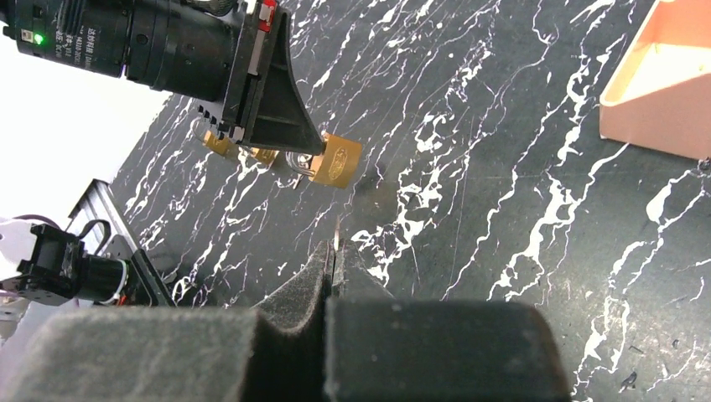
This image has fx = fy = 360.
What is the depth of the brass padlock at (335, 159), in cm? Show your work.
True size ≈ 4.6 cm
Opposite edges: (327, 184), (342, 138)
Apparent size = sqrt((342 - 327)^2 + (184 - 138)^2) = 48 px
Depth = focal length * true size / apparent size = 360 * 4.6 / 48 = 34.5 cm
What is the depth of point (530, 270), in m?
0.26
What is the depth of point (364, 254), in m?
0.34
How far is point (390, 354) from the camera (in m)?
0.03
